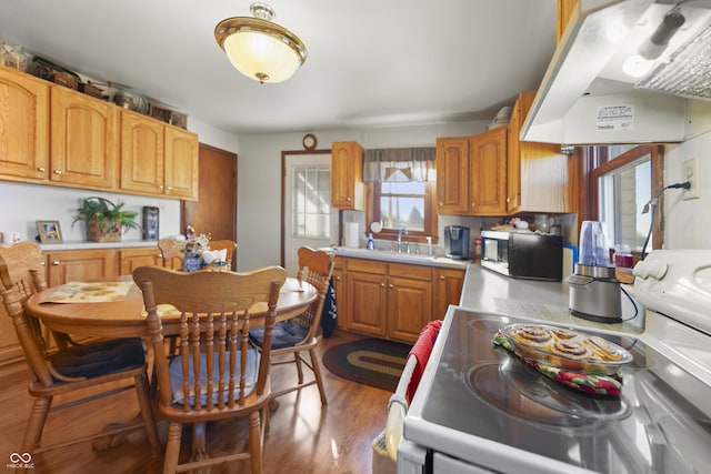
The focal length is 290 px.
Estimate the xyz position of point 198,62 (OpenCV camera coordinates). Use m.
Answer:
(-1.27, -1.41, 2.34)

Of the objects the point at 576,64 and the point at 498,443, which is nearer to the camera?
the point at 498,443

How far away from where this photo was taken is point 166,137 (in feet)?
9.97

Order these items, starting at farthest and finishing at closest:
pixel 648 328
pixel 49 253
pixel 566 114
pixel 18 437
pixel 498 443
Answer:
pixel 49 253 → pixel 18 437 → pixel 566 114 → pixel 648 328 → pixel 498 443

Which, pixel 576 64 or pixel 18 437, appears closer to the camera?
pixel 576 64

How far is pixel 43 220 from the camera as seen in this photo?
8.04ft

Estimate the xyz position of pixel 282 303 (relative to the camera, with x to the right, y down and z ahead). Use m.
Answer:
(-0.35, 0.32, 1.41)

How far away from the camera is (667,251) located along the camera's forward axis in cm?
78

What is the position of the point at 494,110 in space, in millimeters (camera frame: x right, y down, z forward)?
(1447, -1314, 3014)

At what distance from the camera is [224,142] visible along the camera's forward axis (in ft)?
13.5

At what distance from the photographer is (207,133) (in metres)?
3.83

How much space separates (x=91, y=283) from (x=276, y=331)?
1.09 m

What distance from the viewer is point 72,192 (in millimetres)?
2631

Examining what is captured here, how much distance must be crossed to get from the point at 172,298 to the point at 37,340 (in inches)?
31.2

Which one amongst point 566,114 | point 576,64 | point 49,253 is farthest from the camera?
point 49,253

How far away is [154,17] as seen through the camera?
5.96 feet

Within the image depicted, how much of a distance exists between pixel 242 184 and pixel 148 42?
2340mm

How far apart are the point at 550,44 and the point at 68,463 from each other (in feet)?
11.7

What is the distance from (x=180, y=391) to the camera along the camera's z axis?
1.15 m

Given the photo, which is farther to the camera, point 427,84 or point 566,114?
point 427,84

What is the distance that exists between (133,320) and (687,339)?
1.67 meters

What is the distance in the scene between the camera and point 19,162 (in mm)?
2098

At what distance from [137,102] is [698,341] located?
396 centimetres
